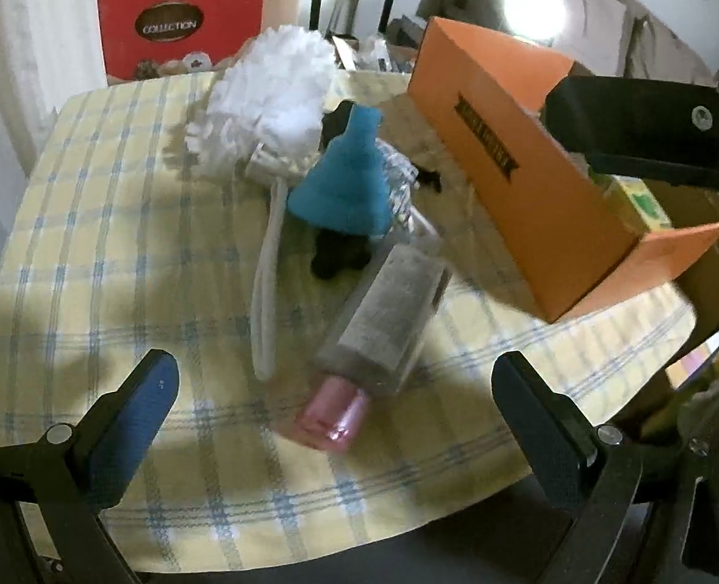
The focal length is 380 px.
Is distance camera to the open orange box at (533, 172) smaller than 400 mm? yes
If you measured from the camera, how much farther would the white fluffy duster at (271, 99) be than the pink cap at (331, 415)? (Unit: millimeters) around 71 mm
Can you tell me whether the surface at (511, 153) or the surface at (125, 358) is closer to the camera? the surface at (125, 358)
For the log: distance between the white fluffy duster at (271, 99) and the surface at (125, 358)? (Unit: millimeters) around 184 mm
